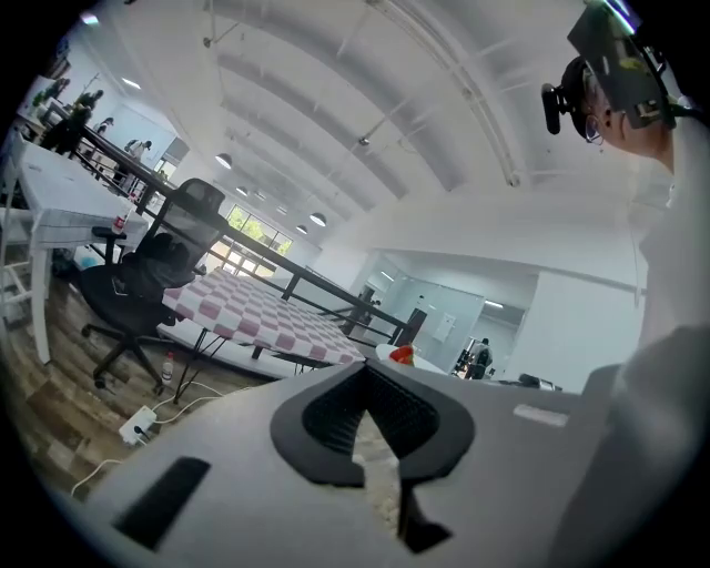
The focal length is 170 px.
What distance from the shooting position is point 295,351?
2.641ft

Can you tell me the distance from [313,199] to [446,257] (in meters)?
6.071

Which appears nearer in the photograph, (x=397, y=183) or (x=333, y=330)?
(x=333, y=330)

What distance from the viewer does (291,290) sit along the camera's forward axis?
1450mm

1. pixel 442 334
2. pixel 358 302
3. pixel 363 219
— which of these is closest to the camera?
pixel 358 302

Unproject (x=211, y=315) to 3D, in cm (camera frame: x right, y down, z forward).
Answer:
(-64.7, 14.8, 58.9)

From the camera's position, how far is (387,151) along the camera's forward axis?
3.174 metres

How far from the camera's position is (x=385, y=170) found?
386.3 centimetres

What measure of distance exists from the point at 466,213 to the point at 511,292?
2.398m

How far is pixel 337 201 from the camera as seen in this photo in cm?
607.9

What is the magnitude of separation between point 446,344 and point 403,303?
2029 mm

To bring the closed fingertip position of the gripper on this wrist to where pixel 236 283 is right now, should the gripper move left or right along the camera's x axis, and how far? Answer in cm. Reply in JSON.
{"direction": "left", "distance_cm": 85.8}

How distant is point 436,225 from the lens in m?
2.909

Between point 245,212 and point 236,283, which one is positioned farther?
point 245,212

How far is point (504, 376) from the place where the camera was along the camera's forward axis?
2038 mm

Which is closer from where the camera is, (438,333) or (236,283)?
(236,283)

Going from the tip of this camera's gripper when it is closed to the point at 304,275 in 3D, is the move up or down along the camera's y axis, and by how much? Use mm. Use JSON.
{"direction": "up", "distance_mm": 110}

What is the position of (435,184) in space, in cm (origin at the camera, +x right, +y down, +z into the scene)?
(172.6, -220.8, 330.5)

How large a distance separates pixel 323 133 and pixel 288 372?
4.876 metres

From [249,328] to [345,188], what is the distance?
17.939 ft

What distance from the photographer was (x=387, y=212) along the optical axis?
4.587m

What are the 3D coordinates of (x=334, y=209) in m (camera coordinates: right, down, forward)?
(-1.027, -3.047, 6.642)

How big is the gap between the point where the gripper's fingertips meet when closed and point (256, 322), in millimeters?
812

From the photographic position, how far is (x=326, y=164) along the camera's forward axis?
4.428m

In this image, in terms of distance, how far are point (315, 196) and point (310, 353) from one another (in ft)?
22.314

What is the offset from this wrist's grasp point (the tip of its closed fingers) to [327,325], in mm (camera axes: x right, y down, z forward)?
(-274, 318, 1277)

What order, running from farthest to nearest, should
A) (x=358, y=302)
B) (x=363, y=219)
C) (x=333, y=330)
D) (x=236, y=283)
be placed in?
(x=363, y=219), (x=358, y=302), (x=333, y=330), (x=236, y=283)
